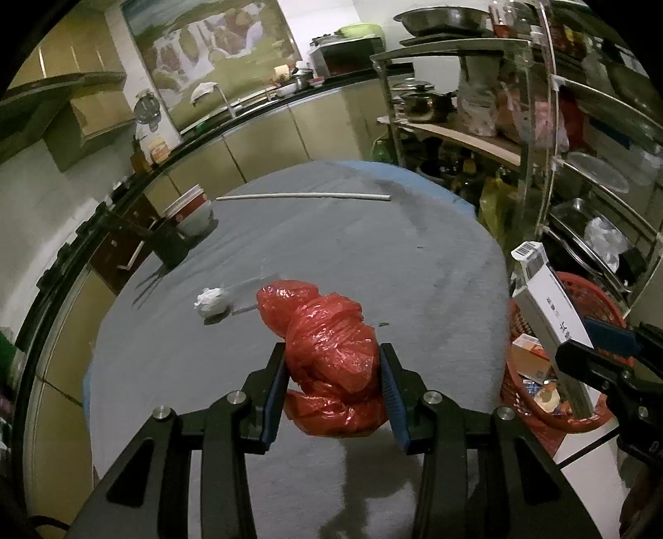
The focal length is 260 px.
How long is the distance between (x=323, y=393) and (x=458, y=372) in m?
0.166

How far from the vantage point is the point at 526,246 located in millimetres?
125

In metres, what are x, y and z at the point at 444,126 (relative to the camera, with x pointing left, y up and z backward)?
(-0.385, 0.531, -0.676)

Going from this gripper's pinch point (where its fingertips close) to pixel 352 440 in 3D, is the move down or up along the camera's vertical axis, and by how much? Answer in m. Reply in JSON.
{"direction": "down", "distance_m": 0.105}

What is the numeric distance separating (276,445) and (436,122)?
3.284 feet

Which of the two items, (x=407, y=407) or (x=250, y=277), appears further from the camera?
(x=250, y=277)

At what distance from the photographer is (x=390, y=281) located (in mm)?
302

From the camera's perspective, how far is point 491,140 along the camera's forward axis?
52.6cm

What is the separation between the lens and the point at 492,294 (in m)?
0.240

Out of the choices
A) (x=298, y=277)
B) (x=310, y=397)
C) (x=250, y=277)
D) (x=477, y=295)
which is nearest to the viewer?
(x=310, y=397)

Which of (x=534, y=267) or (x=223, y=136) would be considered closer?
(x=534, y=267)

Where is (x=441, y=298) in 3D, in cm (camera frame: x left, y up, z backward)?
(-12.2, -1.6, -26.2)

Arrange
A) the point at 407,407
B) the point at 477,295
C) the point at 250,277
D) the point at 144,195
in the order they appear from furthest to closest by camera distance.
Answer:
the point at 144,195
the point at 250,277
the point at 477,295
the point at 407,407

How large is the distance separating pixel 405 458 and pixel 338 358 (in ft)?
0.497

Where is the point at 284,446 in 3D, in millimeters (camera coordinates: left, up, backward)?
(45, -156, -207)

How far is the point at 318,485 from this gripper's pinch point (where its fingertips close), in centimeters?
14.9

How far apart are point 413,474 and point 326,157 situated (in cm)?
164.1

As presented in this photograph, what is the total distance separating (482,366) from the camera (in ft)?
0.650

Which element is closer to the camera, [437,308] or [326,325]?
[326,325]

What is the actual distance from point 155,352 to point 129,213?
869 mm

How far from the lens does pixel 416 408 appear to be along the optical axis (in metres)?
0.074

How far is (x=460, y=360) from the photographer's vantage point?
0.692 ft

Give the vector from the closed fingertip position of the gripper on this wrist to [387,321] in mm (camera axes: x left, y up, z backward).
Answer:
(-61, -5, -137)

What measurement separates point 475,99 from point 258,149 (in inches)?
48.89

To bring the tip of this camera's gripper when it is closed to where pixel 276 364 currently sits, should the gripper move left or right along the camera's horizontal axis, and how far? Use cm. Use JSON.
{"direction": "left", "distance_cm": 2.2}

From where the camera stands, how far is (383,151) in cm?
144.1

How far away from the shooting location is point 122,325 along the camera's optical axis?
444 millimetres
